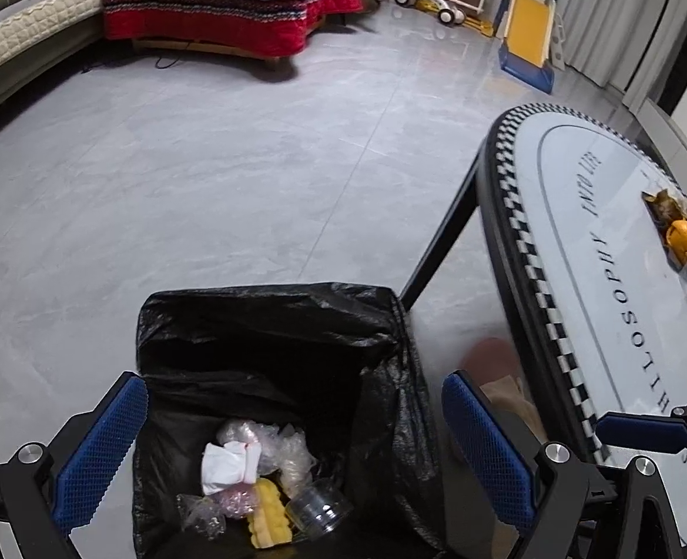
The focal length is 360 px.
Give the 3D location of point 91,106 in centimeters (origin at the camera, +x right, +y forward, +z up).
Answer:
(-84.8, 92.9, 61.3)

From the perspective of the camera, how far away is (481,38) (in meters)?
2.229

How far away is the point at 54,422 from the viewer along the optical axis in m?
0.443

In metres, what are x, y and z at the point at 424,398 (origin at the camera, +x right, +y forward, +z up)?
(0.096, 0.399, -0.135)

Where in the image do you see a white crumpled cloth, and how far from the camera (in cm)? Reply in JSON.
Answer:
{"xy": [227, 465], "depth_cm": 42.2}

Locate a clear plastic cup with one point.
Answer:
(321, 509)

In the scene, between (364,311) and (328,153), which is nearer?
(364,311)

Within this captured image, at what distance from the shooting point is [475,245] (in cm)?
87.2

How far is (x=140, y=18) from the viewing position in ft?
3.196

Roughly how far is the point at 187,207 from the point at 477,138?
999 millimetres

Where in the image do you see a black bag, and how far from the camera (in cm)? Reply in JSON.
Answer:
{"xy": [277, 315], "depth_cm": 41.6}

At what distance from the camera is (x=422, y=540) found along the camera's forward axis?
314mm

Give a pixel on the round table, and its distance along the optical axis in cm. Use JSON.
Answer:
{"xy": [606, 238], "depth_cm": 31.0}

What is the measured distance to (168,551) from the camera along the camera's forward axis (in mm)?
277

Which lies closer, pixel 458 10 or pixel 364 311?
pixel 364 311

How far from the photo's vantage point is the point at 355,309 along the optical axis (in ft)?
1.415

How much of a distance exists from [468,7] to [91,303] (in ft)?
10.589

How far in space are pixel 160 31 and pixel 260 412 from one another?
1.412 meters

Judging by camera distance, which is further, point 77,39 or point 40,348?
point 77,39

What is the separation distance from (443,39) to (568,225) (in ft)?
7.245

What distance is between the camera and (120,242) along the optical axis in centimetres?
67.0
